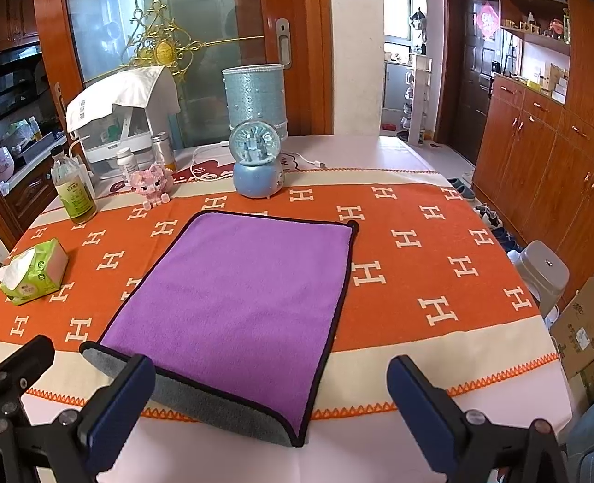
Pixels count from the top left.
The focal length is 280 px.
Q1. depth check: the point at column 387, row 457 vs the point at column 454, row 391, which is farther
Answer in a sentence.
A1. The more distant is the point at column 454, row 391.

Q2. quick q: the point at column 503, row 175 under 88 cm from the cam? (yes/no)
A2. no

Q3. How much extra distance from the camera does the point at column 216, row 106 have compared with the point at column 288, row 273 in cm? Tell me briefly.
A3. 41.1 cm, approximately.

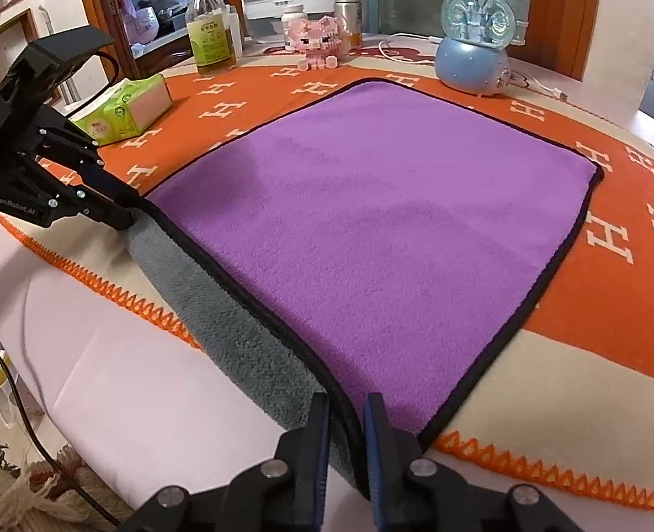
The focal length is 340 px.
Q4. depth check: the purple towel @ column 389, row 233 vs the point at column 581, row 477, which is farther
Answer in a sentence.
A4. The more distant is the purple towel @ column 389, row 233.

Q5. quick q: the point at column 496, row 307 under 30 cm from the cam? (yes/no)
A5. yes

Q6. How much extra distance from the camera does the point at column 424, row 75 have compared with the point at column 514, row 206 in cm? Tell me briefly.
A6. 20.5 cm, approximately.

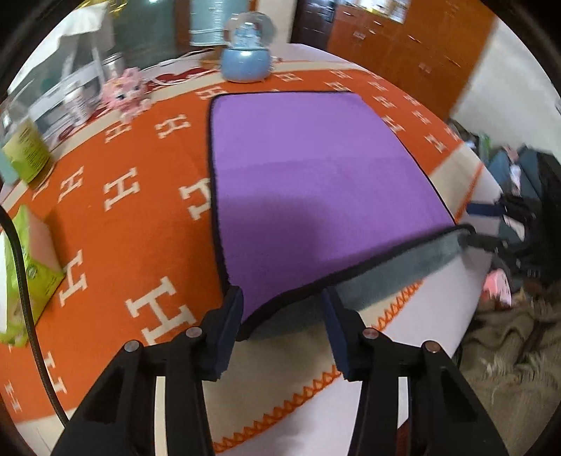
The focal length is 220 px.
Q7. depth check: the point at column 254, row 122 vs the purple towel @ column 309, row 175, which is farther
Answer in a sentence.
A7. The more distant is the point at column 254, row 122.

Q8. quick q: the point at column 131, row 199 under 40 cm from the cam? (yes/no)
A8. yes

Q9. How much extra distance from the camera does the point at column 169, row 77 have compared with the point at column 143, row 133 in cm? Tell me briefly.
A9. 11.2 cm, approximately.

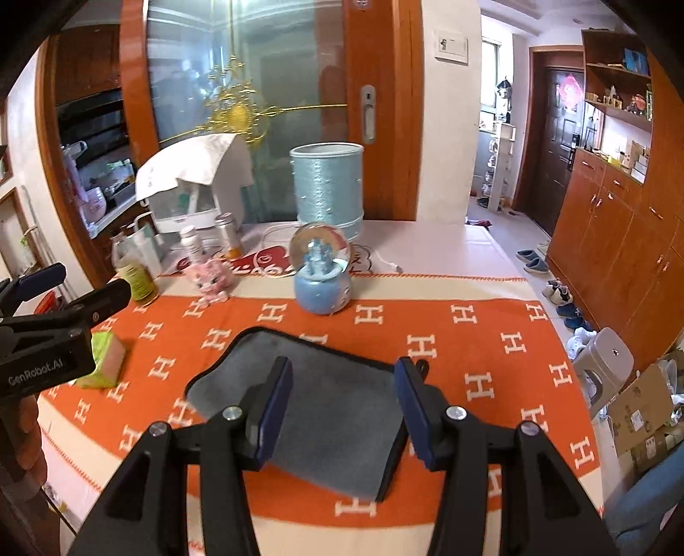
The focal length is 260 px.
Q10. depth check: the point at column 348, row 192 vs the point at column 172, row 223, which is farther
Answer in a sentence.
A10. The more distant is the point at column 172, row 223.

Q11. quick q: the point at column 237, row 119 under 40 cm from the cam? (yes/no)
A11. no

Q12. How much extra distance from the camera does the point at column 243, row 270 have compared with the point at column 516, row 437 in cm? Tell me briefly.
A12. 50.3 cm, approximately.

